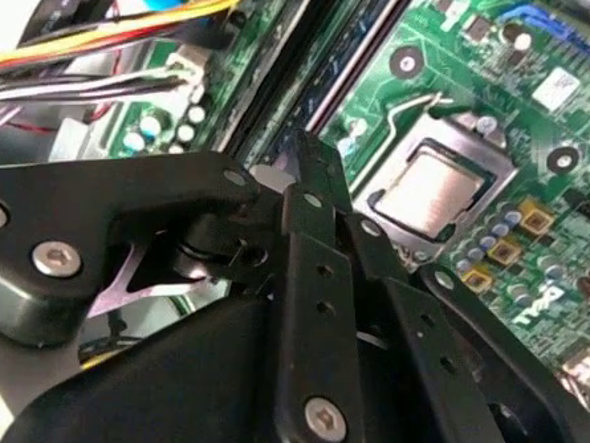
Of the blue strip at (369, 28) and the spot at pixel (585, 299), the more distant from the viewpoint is the spot at pixel (585, 299).
